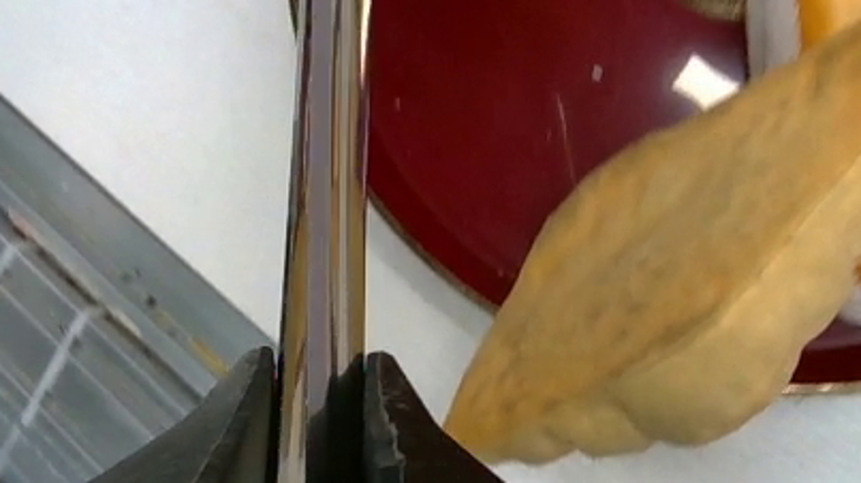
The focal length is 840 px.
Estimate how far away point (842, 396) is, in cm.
25.7
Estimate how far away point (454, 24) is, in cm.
29.7
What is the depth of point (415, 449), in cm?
9.8
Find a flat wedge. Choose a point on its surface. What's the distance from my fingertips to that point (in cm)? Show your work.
Where the fingertips would meet: pixel (319, 375), depth ≈ 14.9 cm
Flat wedge: pixel (718, 289), depth ≈ 19.5 cm
Forward = object depth - fingertip depth = 19.5 - 14.9 = 4.6 cm
Right of the fingertips ≈ 9.1 cm
Down from the fingertips ≈ -1.5 cm
Total distance = sqrt(forward^2 + right^2 + down^2) = sqrt(4.6^2 + 9.1^2 + (-1.5)^2) = 10.3 cm
